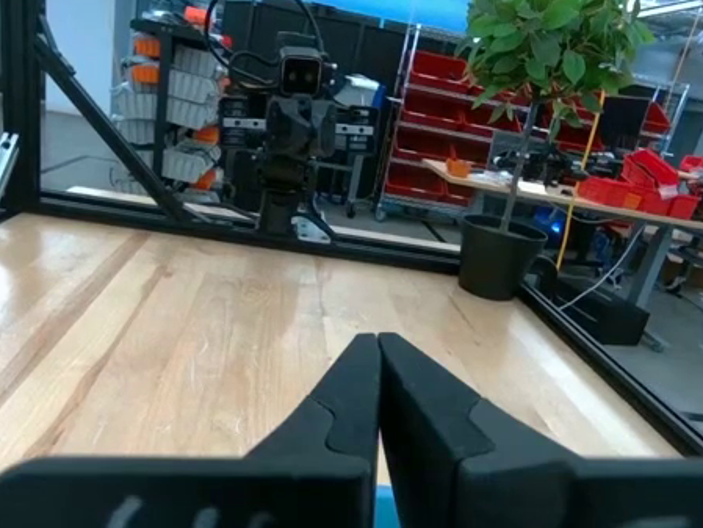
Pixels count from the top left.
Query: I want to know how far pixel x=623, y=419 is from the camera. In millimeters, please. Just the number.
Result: 483
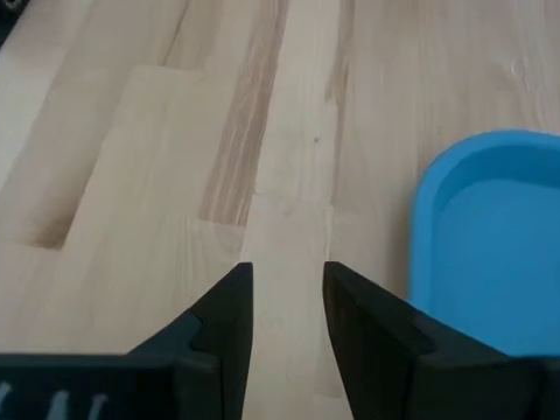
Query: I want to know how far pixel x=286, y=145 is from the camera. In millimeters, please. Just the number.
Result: 229
